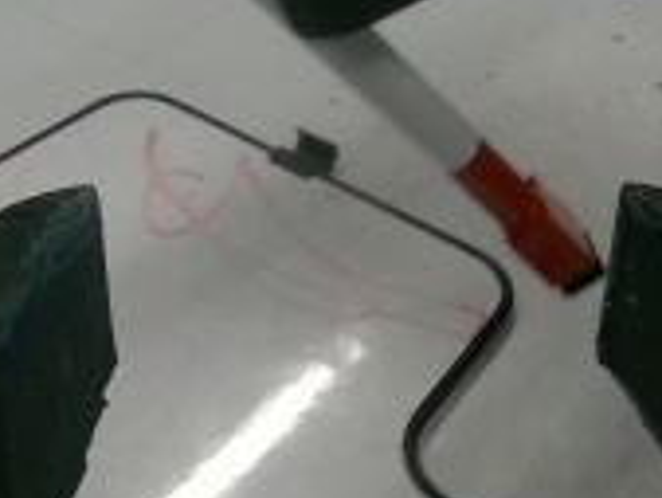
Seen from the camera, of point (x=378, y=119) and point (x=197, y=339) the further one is point (x=378, y=119).
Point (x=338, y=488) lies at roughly 19 cm from the camera.
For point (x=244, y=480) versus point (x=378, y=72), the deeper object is point (x=244, y=480).
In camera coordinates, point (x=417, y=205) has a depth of 28 cm.
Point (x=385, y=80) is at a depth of 13 cm.
